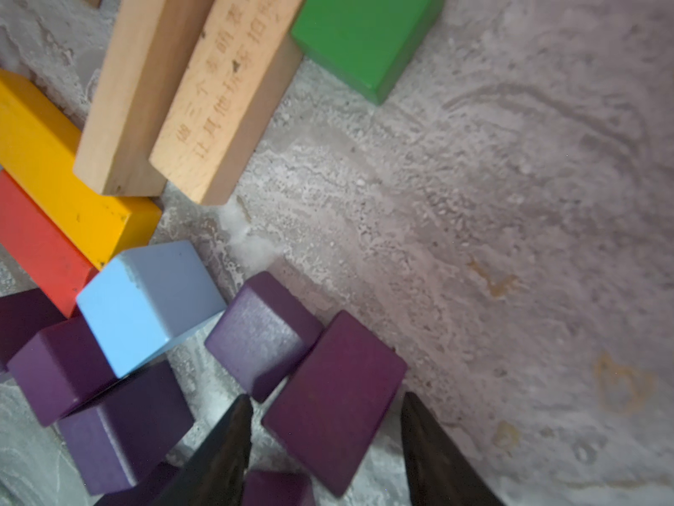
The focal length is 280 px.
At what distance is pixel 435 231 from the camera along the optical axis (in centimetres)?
9.0

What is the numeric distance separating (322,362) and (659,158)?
0.335 ft

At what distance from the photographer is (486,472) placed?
0.323 ft

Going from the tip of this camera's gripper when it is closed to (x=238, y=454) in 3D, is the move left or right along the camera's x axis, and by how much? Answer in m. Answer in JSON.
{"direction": "left", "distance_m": 0.025}

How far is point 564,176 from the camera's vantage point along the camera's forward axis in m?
0.080

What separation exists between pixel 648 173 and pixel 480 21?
57 mm

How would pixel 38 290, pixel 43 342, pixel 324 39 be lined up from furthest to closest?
1. pixel 38 290
2. pixel 43 342
3. pixel 324 39

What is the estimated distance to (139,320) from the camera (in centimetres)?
8.6

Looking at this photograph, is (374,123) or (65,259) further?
(65,259)

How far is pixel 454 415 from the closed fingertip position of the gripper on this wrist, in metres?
0.044

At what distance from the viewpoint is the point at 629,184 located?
0.077 m

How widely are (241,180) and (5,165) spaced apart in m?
0.105

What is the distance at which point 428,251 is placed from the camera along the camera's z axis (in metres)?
0.092

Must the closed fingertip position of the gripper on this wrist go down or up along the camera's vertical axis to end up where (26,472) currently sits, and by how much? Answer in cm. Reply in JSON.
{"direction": "down", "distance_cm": 7.8}

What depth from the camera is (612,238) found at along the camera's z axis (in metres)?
0.080

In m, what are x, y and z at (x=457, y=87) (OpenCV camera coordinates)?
(0.034, -0.044, 0.083)

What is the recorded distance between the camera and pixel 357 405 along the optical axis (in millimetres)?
88

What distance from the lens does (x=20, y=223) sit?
11.4 centimetres

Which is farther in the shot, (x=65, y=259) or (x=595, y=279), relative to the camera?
(x=65, y=259)

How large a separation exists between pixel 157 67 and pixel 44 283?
0.341 ft

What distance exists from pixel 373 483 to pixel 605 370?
84mm

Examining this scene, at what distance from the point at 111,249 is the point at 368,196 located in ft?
0.322

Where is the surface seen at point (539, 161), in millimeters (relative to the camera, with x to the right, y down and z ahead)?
(56, -24, 81)

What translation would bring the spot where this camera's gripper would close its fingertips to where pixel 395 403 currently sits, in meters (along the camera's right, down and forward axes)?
(0.025, 0.000, 0.007)

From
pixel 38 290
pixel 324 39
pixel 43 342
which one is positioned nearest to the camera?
pixel 324 39

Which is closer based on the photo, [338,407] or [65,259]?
[338,407]

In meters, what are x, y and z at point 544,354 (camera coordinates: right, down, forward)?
(0.061, 0.028, 0.089)
